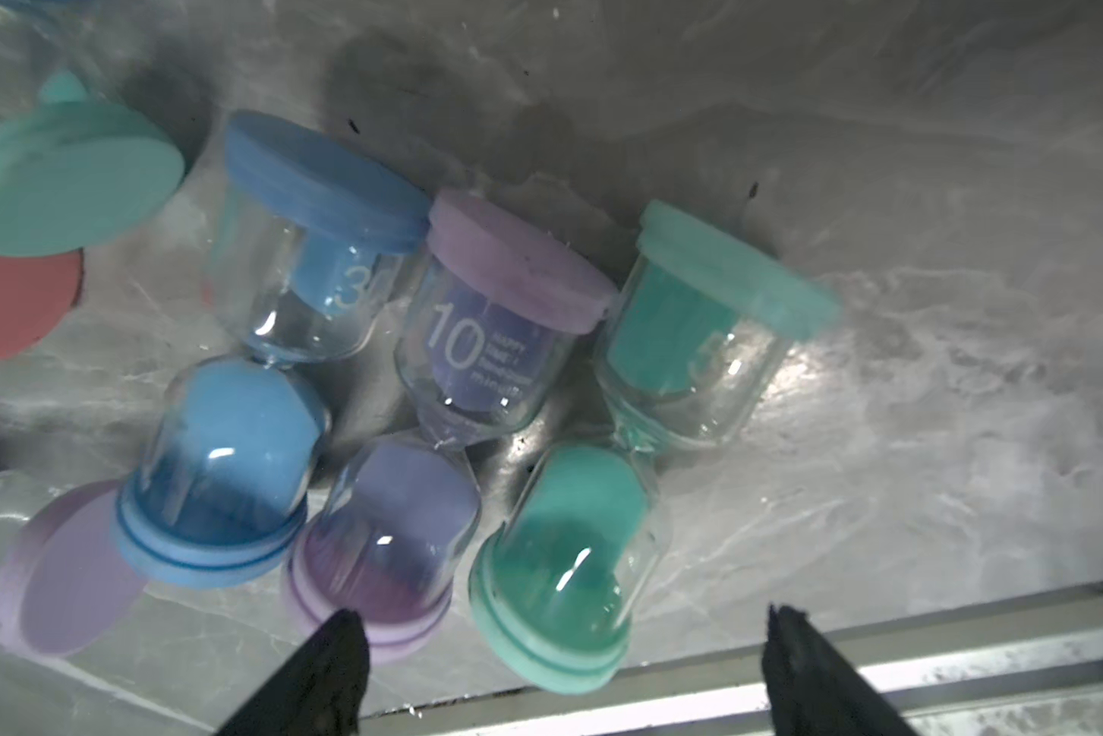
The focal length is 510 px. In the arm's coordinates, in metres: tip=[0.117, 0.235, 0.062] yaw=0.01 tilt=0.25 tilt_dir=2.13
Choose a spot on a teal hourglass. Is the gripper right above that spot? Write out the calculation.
Teal hourglass: pixel (575, 532)
Going straight down, the gripper lands at: (578, 544)
Offset right in the picture ≈ -0.001 m
Offset up in the picture ≈ 0.002 m
Picture right, in the arm's axes = (cos(yaw), sin(yaw)) = (cos(0.01), sin(0.01)) = (1.000, 0.010)
Picture up, in the arm's axes = (-sin(yaw), cos(yaw)) = (-0.010, 1.000)
Move = offset right · picture right + offset up · picture up = -0.001 · (1.000, 0.010) + 0.002 · (-0.010, 1.000) = (-0.001, 0.002) m
Goal = tip + move = (0.117, 0.235) + (-0.001, 0.002) = (0.116, 0.237) m
Length of the move = √((-0.001)² + 0.002²) = 0.002 m
Lined up (within 0.02 m)? 0.002 < 0.02, so yes
